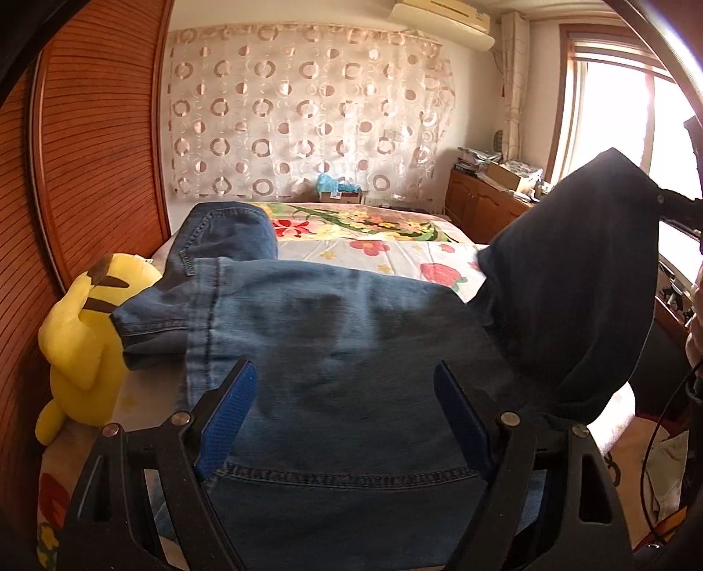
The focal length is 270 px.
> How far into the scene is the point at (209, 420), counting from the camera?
0.2ft
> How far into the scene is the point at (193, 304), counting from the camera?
0.5ft
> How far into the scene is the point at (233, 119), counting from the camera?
4.8ft
